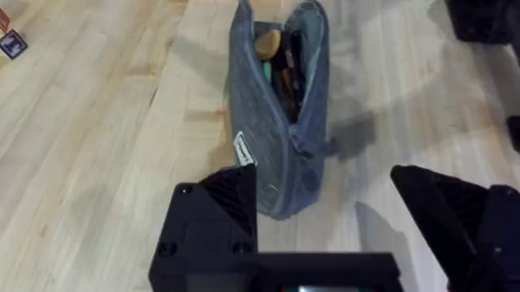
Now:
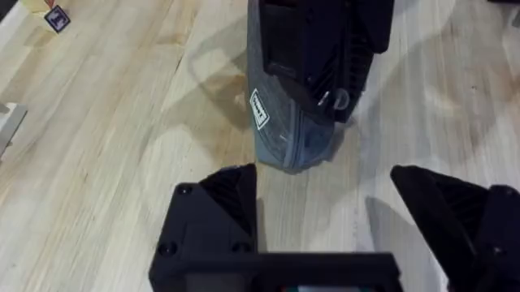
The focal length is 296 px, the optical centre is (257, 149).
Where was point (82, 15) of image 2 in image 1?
[41, 41]
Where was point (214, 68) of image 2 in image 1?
[193, 103]
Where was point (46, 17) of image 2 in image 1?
[0, 42]
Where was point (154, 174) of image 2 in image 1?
[126, 225]
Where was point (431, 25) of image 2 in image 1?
[408, 62]
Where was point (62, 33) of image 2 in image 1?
[18, 60]
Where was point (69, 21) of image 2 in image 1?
[26, 47]
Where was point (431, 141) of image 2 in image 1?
hidden
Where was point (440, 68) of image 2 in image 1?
[421, 106]
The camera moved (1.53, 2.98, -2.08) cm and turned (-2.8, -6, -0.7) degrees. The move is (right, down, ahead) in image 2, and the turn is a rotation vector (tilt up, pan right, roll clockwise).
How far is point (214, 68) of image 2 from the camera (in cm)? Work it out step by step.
In image 1: (193, 103)
Lens distortion: small
Corrected for the turn = (193, 103) rotated by (2.8, 6, 0.7) degrees = (225, 88)
Shift in y = 88 − 68 = 20 px
Pixels from centre = 88 − 149 = -61 px
Depth = (focal length × move down − pixels from centre × move ahead) / shift = (296 × 2.98 − (-61) × (-2.08)) / 20 = (882.08 − 126.88) / 20 = 755.2 / 20 = 37.8 cm
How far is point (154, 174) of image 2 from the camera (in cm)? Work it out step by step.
In image 1: (126, 225)
Lens distortion: small
Corrected for the turn = (126, 225) rotated by (2.8, 6, 0.7) degrees = (162, 206)
Shift in y = 206 − 174 = 32 px
Pixels from centre = 206 − 149 = 57 px
Depth = (focal length × move down − pixels from centre × move ahead) / shift = (296 × 2.98 − 57 × (-2.08)) / 32 = (882.08 − (-118.56)) / 32 = 1000.64 / 32 = 31.3 cm
